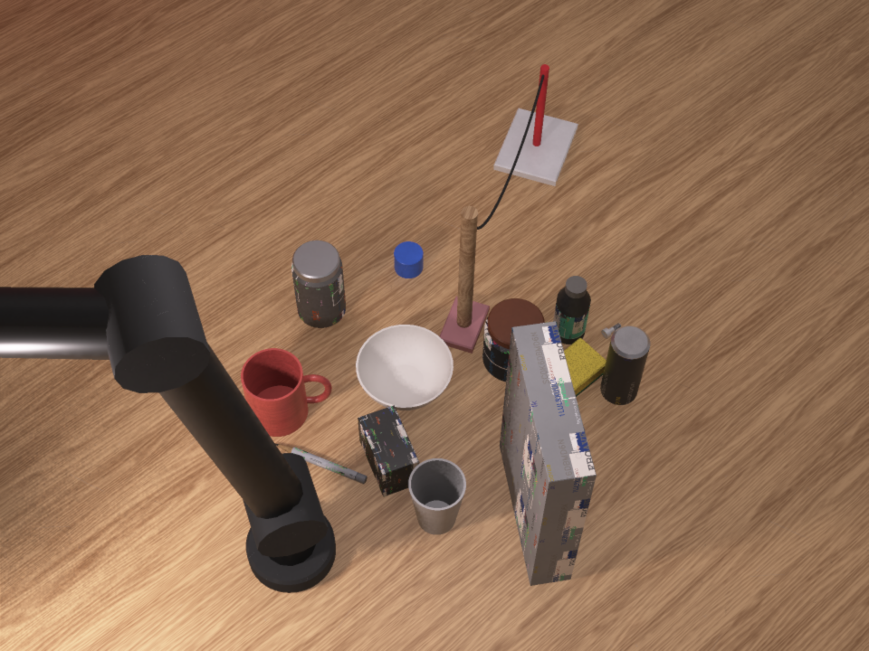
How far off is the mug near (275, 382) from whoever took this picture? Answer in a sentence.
The distance from the camera to the mug near (275, 382) is 1.86 meters.
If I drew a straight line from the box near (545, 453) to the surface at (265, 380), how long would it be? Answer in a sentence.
From the box near (545, 453) to the surface at (265, 380) it is 0.52 meters.
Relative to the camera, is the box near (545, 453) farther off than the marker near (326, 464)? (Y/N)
N
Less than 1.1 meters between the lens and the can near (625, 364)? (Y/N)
N
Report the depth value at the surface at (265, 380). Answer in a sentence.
The depth at the surface at (265, 380) is 1.84 meters.
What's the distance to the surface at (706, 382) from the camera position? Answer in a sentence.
Relative to the camera, the surface at (706, 382) sits at a depth of 1.88 meters.
